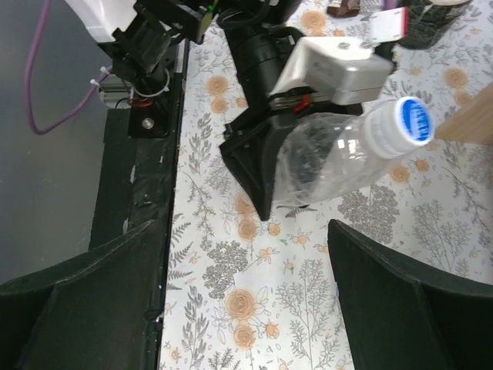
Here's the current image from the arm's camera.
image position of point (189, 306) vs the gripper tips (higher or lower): lower
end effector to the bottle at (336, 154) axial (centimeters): 6.1
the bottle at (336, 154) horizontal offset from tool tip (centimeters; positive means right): +5.9
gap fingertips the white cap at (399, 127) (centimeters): 9.8
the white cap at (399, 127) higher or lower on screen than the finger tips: higher
